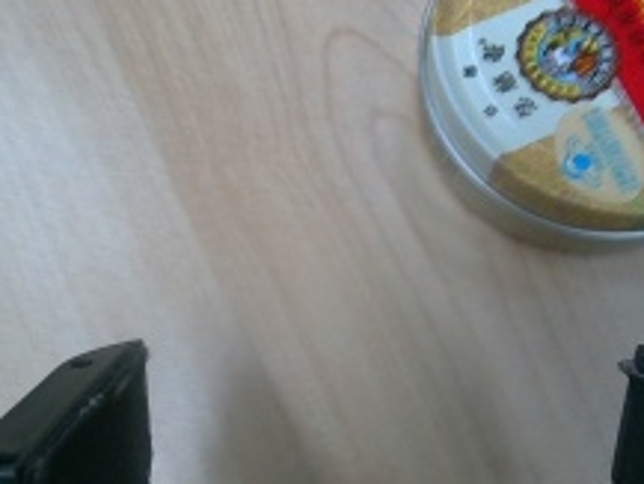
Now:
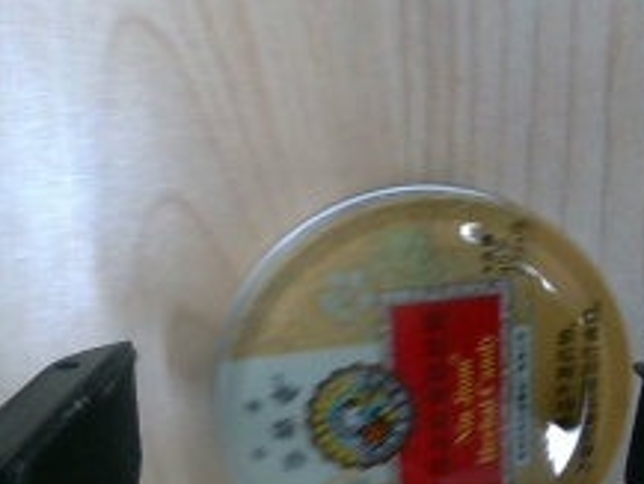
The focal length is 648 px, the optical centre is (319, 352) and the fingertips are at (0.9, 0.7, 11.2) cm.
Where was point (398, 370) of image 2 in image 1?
[581, 7]
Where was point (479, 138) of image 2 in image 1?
out of view
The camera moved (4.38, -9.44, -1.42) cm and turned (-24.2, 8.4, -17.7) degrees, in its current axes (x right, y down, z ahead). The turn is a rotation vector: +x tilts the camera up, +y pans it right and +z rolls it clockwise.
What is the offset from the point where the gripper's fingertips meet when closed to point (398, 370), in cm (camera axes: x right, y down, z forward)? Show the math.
In image 1: (581, 7)
Lens distortion: small
Without the rotation = (581, 7) rotated by (24.2, -8.4, 17.7) degrees = (715, -293)
Parallax in y = -293 - 370 = -663 px
Pixels from centre = -293 - 352 = -645 px
Depth = (focal length * move down - pixels from centre * move ahead) / parallax = (648 * (-9.44) - (-645) * (-1.42)) / (-663) = (-6117.12 - 915.9) / (-663) = -7033.02 / (-663) = 10.6 cm
Right of the camera = (x - centre x) * depth / focal length = (398 - 319) * 10.6 / 648 = 1.3 cm
Down from the camera = (y - centre y) * depth / focal length = (370 - 352) * 10.6 / 648 = 0.3 cm
Offset = (right, down, depth) - fingertips = (1.3, 0.3, 10.6) - (0.9, 0.7, 11.2) = (0.4, -0.4, -0.6) cm
Would closing now pinch that exact spot? yes
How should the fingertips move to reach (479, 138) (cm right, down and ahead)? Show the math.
In image 1: out of view, so can't triangulate
Depth ≈ 11.9 cm
Right of the camera = (x - centre x) * depth / focal length = (479 - 319) * 11.9 / 648 = 2.9 cm
Down from the camera = (y - centre y) * depth / focal length = (138 - 352) * 11.9 / 648 = -3.9 cm
Offset = (right, down, depth) - fingertips = (2.9, -3.9, 11.9) - (0.9, 0.7, 11.2) = (2.0, -4.6, 0.7) cm
Would closing now pinch that exact spot? no
